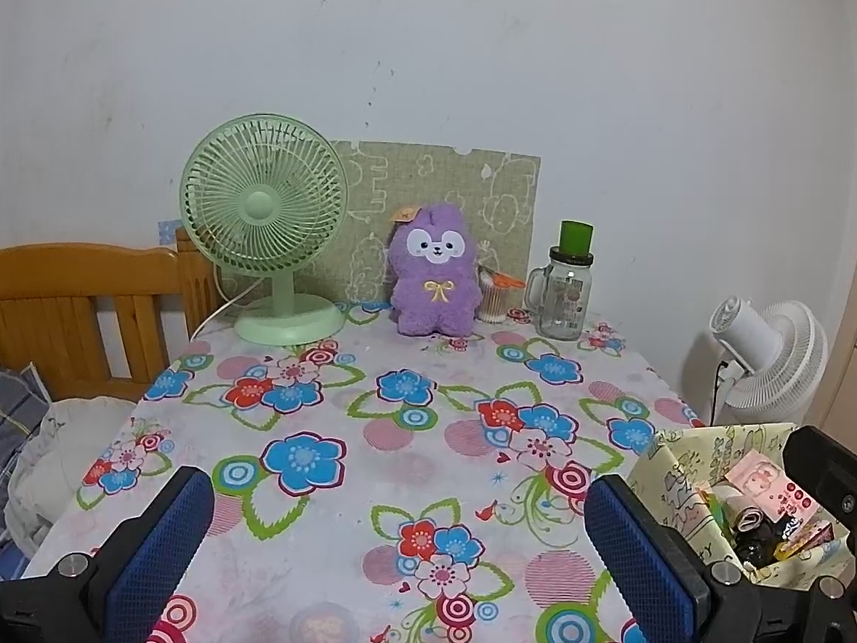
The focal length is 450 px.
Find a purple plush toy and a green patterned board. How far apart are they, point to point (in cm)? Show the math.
Purple plush toy: at (434, 279), depth ≈ 65.6 cm
Green patterned board: at (501, 192), depth ≈ 72.4 cm
Difference across the image ≈ 20.7 cm
Depth difference = 72.4 - 65.6 = 6.8 cm
Distance = √(difference across the image² + depth difference²) = √(20.7² + 6.8²) = 21.8 cm
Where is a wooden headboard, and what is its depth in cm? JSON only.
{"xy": [51, 301], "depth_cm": 72.9}
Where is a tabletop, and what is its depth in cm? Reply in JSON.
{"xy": [320, 563], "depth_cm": 30.2}
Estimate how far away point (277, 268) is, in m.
0.565
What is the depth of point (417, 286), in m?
0.659
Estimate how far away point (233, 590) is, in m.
0.269
